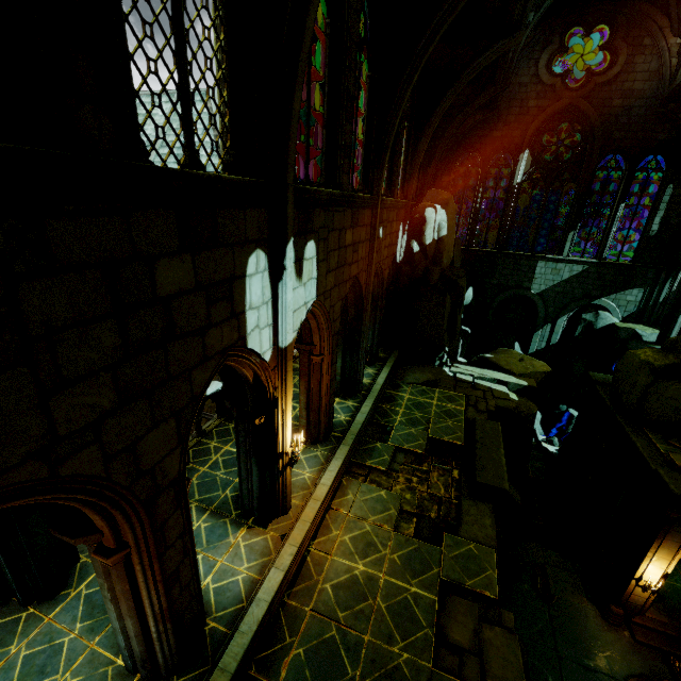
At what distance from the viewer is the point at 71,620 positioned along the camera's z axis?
5.78 meters

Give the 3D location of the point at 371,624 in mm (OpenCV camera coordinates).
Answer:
(573, 5179, 6219)

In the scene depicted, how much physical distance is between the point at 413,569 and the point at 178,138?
855cm

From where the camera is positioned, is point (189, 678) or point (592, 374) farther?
point (592, 374)

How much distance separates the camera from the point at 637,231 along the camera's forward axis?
46.1m

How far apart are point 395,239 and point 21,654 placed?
15.3m

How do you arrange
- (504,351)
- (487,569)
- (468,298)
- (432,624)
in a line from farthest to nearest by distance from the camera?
(468,298)
(504,351)
(487,569)
(432,624)

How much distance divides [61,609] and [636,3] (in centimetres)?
3445

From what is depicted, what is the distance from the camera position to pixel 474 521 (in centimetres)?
855

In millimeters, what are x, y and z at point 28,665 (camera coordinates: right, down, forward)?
(-4790, 4986, 5223)

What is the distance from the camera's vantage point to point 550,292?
25391 mm

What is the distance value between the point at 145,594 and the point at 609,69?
103 ft

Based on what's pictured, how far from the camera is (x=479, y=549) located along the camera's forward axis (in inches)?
305

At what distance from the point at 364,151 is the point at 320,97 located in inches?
114

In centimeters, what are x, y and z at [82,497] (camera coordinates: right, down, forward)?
(-247, 150, 326)

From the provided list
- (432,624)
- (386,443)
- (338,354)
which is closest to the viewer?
(432,624)

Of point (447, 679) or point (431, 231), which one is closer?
point (447, 679)

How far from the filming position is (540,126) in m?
22.5

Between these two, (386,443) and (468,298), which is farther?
(468,298)

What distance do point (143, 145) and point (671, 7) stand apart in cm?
2973

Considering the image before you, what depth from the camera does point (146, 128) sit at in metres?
25.9

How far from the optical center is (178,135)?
3777 millimetres

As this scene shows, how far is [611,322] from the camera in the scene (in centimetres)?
2447
